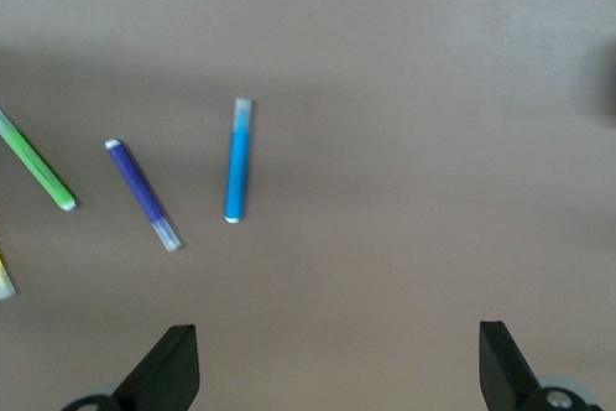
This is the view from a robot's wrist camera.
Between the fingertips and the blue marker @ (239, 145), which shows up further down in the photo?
the fingertips
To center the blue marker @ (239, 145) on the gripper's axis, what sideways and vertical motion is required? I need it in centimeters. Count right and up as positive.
[-12.1, 3.3]
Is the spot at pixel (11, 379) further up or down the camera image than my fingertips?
down
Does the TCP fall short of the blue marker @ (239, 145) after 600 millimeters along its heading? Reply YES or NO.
NO
